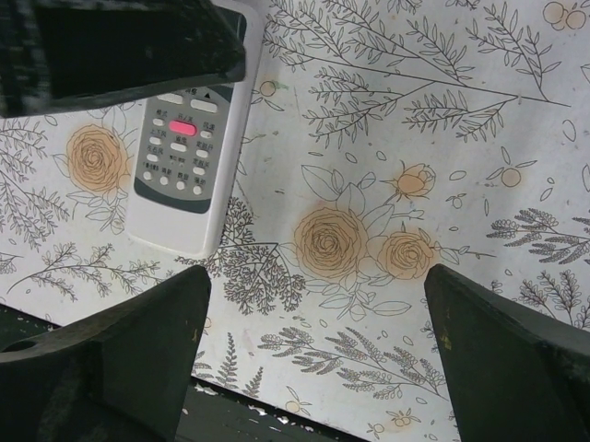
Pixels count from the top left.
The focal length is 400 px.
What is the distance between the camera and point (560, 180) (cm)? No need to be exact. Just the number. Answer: 19
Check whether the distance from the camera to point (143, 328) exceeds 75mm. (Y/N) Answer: Y
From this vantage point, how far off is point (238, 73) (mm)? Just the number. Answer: 151
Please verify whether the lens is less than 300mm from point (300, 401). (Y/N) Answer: Y
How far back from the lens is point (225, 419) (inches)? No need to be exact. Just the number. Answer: 10
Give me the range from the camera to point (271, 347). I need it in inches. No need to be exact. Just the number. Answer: 9
